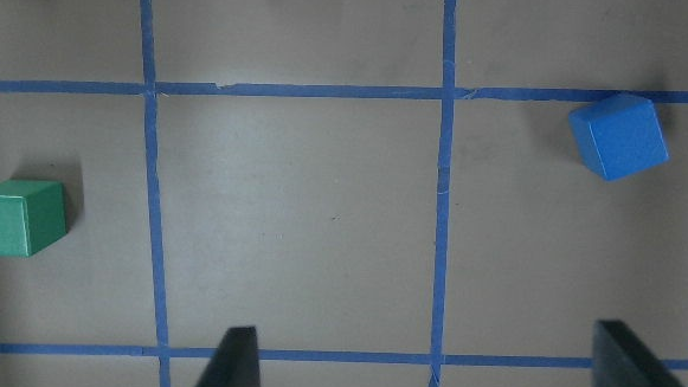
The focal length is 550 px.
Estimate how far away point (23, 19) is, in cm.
44.5
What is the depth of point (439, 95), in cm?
44.9
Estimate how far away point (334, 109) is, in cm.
45.3
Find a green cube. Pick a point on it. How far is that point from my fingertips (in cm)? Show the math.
Where the fingertips would meet: at (421, 335), depth: about 16.0 cm
Green cube: at (32, 213), depth: about 42.9 cm
Ahead = object depth - fingertip depth = 42.9 - 16.0 = 26.9 cm
Right of the fingertips: about -28.5 cm
Down from the fingertips: about 0.2 cm
Straight-line distance = sqrt(ahead^2 + right^2 + down^2) = sqrt(26.9^2 + (-28.5)^2 + 0.2^2) = 39.2 cm
